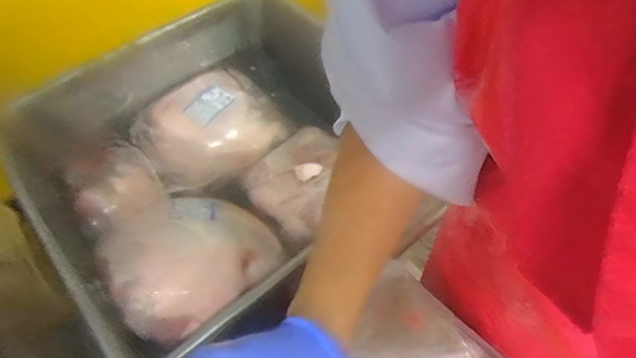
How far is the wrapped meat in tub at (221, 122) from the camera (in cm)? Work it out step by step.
Edge pixels: (154, 169), (262, 90)
Actual size: about 30.5 cm
Size in the image = sqrt((262 - 154)^2 + (169 - 90)^2) = 134 px
Focal length: about 440 px
Depth = focal length * actual size / size in the image = 440 * 30.5 / 134 = 100.1 cm
